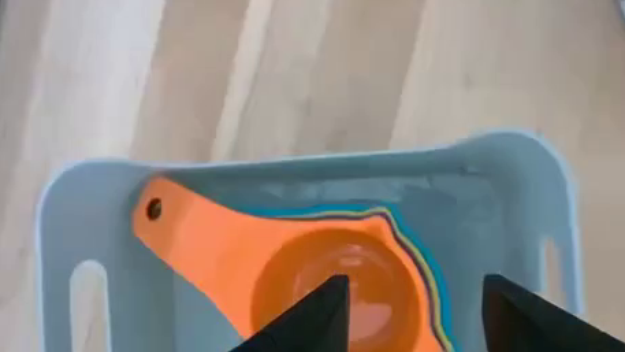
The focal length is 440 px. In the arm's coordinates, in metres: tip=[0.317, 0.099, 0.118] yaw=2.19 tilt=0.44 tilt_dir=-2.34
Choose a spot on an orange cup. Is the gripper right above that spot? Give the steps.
Orange cup: pixel (376, 306)
Spot straight below the gripper: (414, 277)
Error right in the picture ≈ -0.015 m
Error up in the picture ≈ -0.010 m
Picture right, in the arm's axes = (cos(yaw), sin(yaw)) = (cos(2.19), sin(2.19)) = (-0.580, 0.814)
Picture up, in the arm's axes = (-sin(yaw), cos(yaw)) = (-0.814, -0.580)
Move = error right × picture right + error up × picture up = -0.015 × (-0.580, 0.814) + (-0.010) × (-0.814, -0.580) = (0.017, -0.006) m
Goal = tip + move = (0.317, 0.099) + (0.017, -0.006) = (0.334, 0.093) m
Length of the move = √(0.017² + (-0.006)²) = 0.018 m
Lined up (within 0.02 m)? 0.018 < 0.02, so yes
